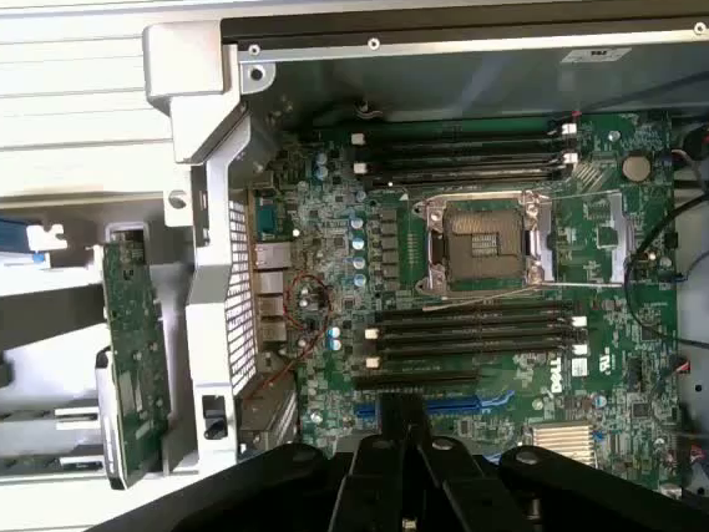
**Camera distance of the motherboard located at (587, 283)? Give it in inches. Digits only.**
14.1

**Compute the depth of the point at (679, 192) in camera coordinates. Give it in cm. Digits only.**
35.7

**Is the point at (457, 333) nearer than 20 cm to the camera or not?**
no

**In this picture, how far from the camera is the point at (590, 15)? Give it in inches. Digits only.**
7.9

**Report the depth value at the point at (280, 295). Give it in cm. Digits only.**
34.3

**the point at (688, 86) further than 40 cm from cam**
no

